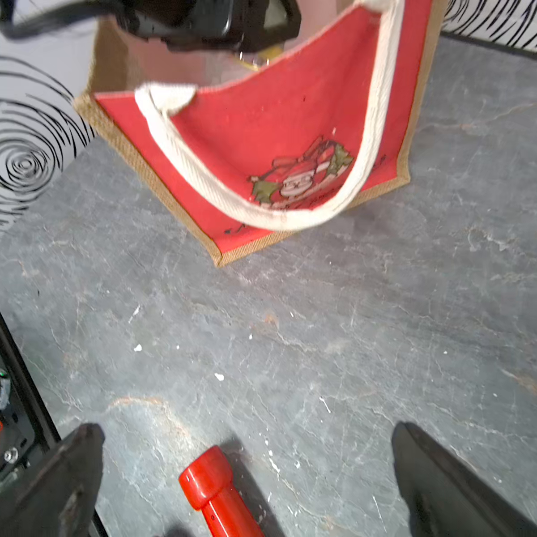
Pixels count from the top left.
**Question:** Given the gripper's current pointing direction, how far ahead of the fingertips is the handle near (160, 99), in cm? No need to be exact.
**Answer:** It's 13 cm.

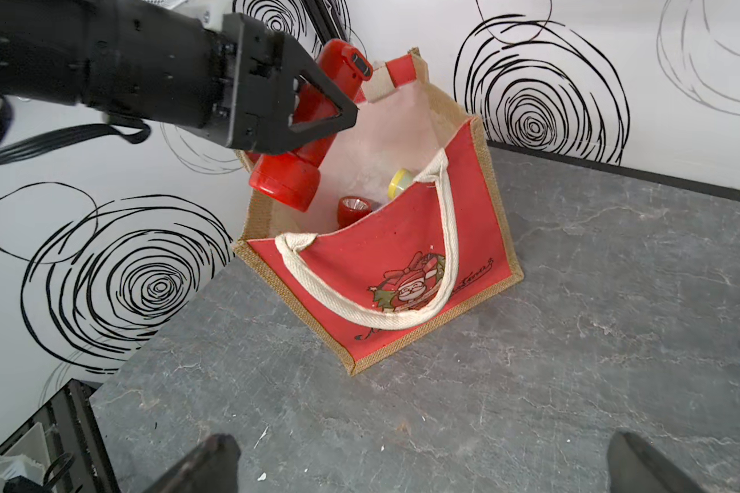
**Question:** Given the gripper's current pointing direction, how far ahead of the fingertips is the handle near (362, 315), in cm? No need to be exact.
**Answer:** It's 22 cm.

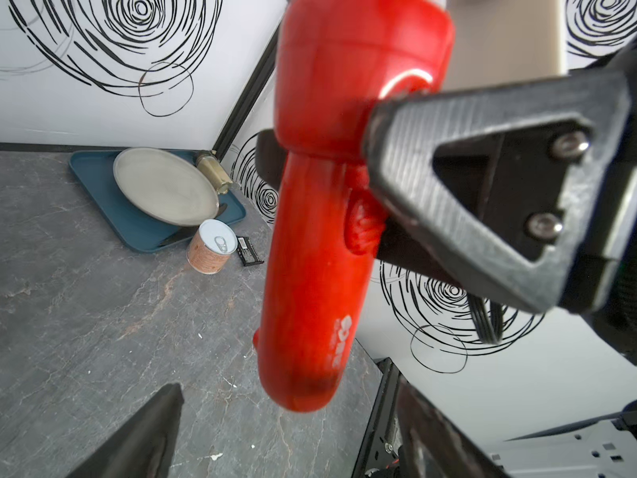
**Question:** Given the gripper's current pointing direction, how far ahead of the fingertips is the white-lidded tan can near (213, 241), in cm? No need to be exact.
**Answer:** It's 36 cm.

